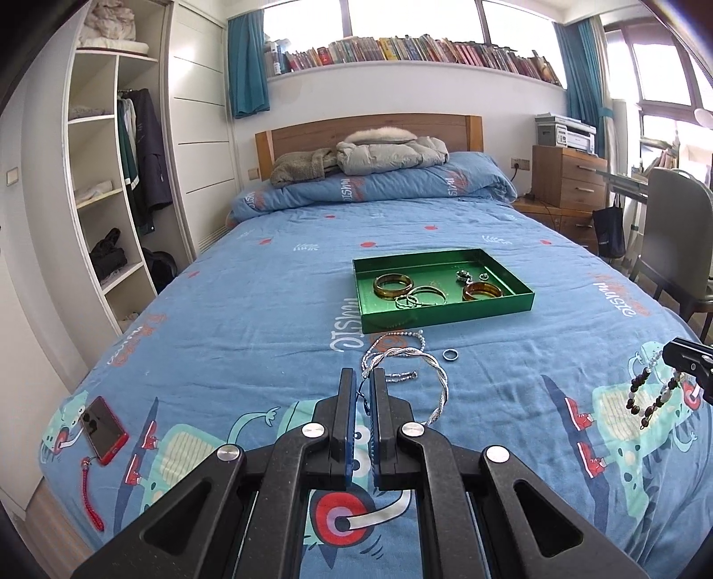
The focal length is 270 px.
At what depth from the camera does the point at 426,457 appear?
62 mm

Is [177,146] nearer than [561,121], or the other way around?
[177,146]

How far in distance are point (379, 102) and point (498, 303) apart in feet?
5.718

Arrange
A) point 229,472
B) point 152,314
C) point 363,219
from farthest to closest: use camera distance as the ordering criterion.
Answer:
point 363,219 > point 152,314 > point 229,472

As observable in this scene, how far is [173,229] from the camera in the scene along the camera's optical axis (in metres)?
1.244

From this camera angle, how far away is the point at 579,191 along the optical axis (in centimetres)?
133.0

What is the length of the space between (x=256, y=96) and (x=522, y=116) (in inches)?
75.69

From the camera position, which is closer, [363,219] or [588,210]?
[363,219]

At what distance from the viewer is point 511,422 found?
0.825 ft

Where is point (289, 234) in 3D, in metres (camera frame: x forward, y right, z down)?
(0.934, -0.259, -0.244)

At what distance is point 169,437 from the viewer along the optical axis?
10.47 inches

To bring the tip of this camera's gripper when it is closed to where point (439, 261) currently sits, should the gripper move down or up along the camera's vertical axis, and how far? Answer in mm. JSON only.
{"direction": "up", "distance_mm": 129}

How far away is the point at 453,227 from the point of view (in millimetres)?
866

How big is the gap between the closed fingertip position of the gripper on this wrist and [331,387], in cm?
21.5

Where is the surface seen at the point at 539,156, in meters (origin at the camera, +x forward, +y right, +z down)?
(1.503, 1.311, -1.084)

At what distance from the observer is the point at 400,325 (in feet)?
1.336

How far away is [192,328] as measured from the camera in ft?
1.553

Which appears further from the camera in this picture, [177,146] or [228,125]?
[228,125]

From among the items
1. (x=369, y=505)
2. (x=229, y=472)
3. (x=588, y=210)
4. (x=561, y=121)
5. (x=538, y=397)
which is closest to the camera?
(x=229, y=472)

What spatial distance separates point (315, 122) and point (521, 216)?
4.631ft

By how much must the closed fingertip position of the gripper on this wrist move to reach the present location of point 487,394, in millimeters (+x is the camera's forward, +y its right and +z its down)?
(160, 149, 73)

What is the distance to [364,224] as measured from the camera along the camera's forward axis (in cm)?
96.1

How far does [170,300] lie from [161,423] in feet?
1.475

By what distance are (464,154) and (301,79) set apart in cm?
123.1

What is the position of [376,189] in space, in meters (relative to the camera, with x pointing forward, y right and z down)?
(1.297, 0.072, -0.575)

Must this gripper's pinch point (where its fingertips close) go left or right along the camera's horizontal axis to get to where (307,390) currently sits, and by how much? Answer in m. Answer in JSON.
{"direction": "left", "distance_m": 0.069}

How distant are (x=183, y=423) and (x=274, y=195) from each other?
50.57 inches
